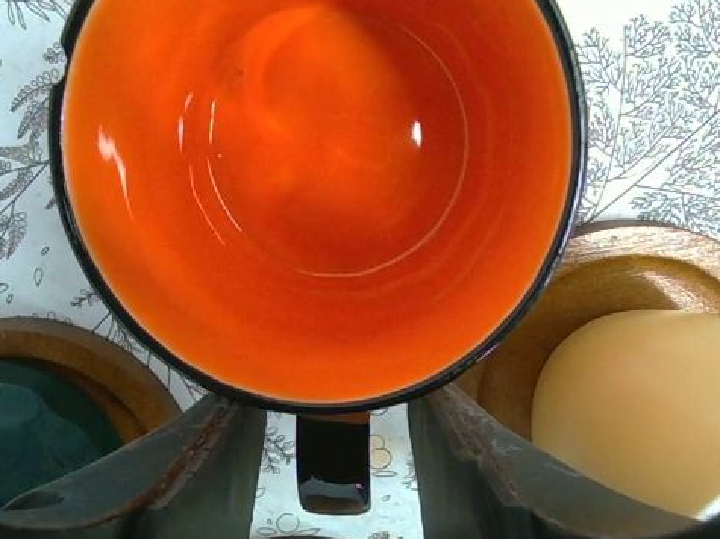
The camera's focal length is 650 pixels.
Please tell me the depth of the point at (711, 209) as seen from the camera. Round it. Reply in plain English.
Answer: Looks like 20 centimetres.
how far the point at (611, 112) from the point at (587, 188)
Round it. Reply in plain English.
Answer: That's roughly 2 centimetres.
Could you estimate how far the point at (134, 524) is from the camera? Round it. Reply in plain English.
Answer: Roughly 6 centimetres from the viewpoint.
